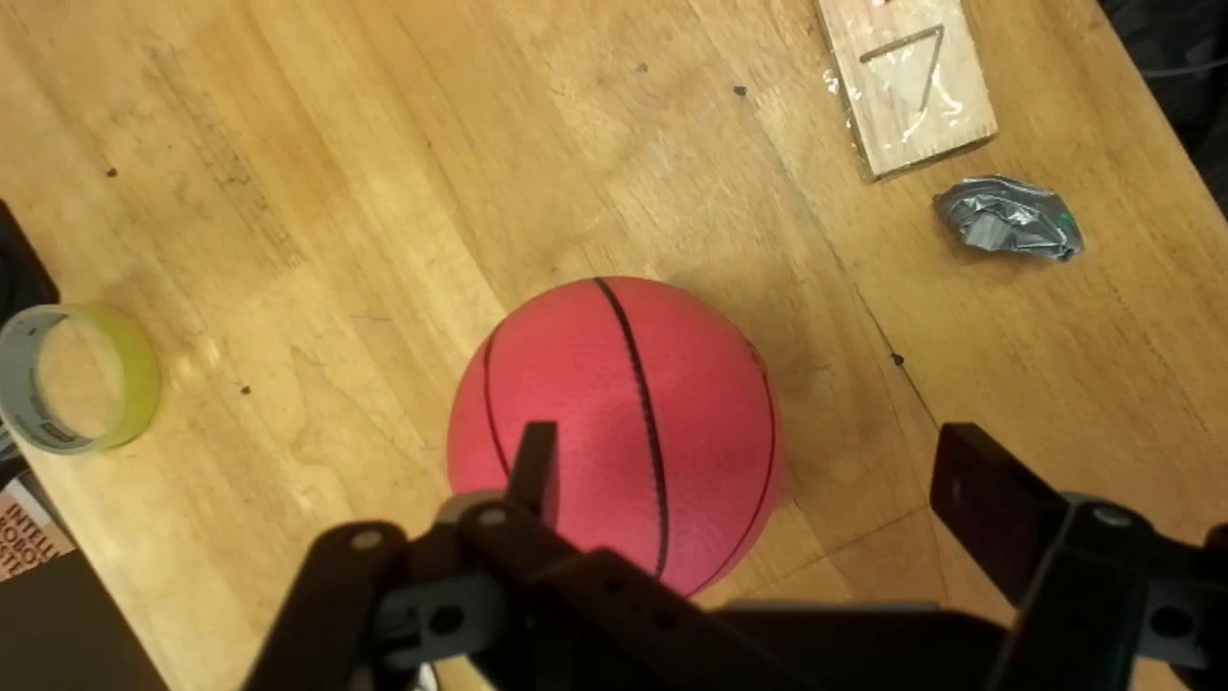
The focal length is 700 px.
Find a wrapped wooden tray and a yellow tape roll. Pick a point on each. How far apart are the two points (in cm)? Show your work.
Wrapped wooden tray: pixel (925, 134), depth ~ 30.3 cm
Yellow tape roll: pixel (138, 375), depth ~ 38.2 cm
Gap in the image plane ~ 40.6 cm
Depth gap = 38.2 - 30.3 = 7.9 cm
Total distance = sqrt(gap in the image plane**2 + depth gap**2) = sqrt(40.6**2 + 7.9**2) = 41.4 cm
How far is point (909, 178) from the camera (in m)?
0.319
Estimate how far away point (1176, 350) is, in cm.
30.8
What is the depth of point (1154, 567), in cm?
10.4
